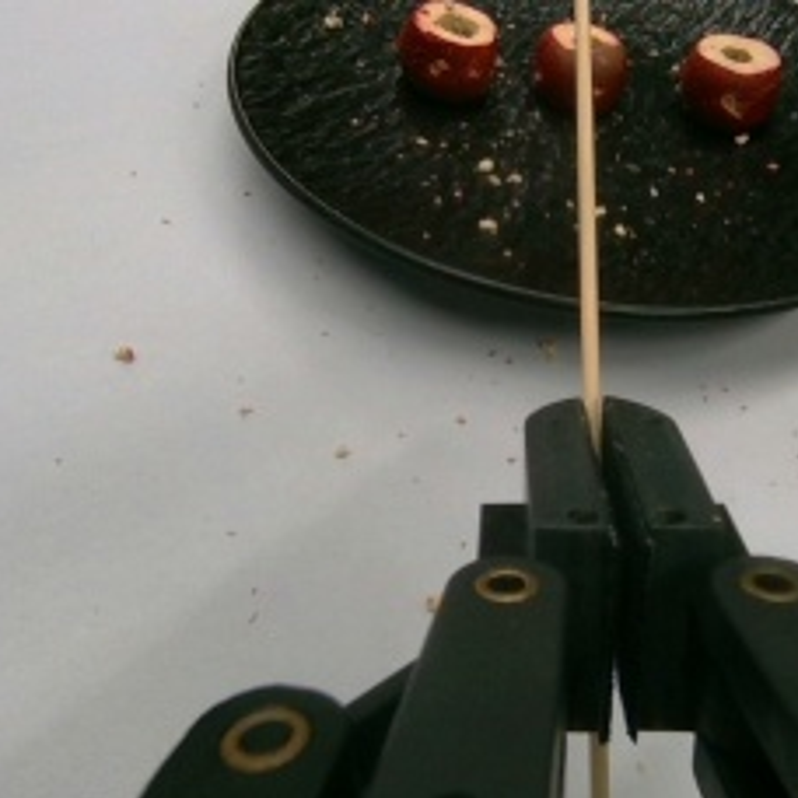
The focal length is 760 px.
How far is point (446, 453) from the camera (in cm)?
16.5
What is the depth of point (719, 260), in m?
0.19
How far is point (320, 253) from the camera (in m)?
0.20
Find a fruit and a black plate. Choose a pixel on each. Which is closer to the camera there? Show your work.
Fruit: pixel (733, 61), depth: about 23.2 cm
Black plate: pixel (747, 225), depth: about 20.9 cm
Comparison: 20.9 < 23.2
Closer to the camera: black plate
